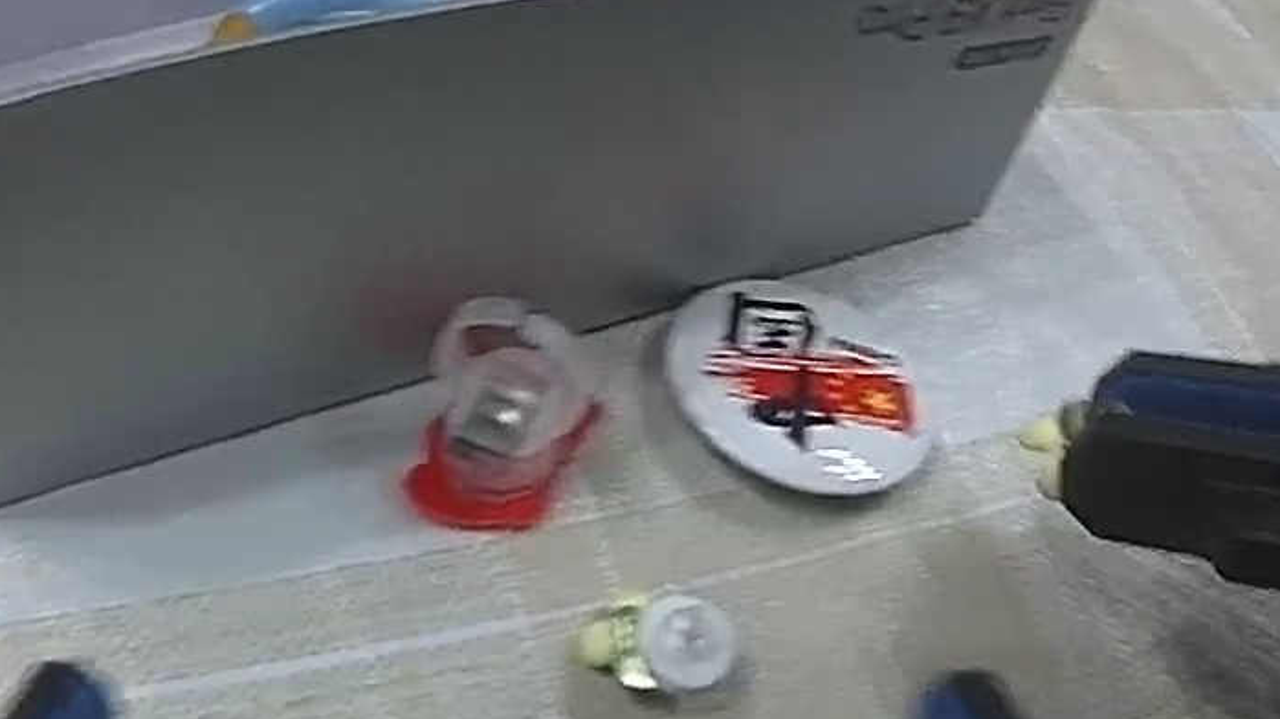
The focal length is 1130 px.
Which of the grey box at (435, 173) or the round white badge would be the wrong answer to 'which is smaller in real life?'

The grey box

Is it a mistake to think the grey box at (435, 173) is smaller in real life than the round white badge?

Yes

